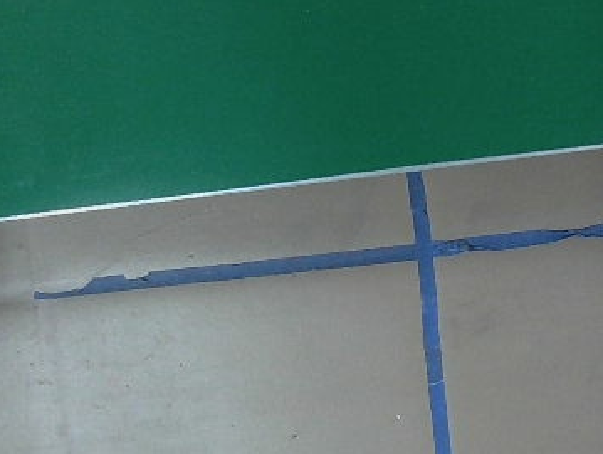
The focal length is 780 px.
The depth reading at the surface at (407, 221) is 48.5 cm.
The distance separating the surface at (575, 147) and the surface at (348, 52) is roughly 12.8 cm.
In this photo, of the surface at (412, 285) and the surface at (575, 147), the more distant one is the surface at (412, 285).
